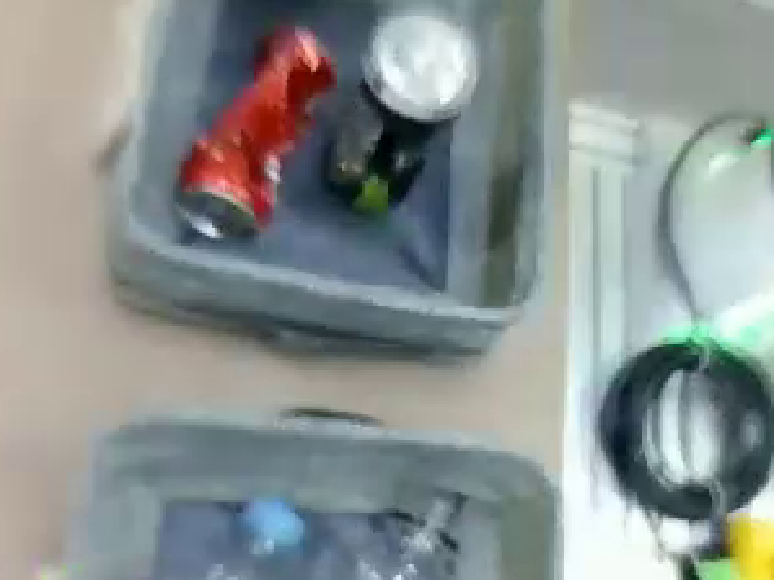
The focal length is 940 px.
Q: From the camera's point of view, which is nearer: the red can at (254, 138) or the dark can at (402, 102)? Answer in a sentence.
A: The nearer one is the dark can.
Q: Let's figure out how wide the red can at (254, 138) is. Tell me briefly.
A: Just about 1.8 inches.
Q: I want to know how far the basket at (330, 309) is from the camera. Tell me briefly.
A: 18.7 inches.
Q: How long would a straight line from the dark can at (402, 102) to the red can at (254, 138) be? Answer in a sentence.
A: I get 4.2 inches.
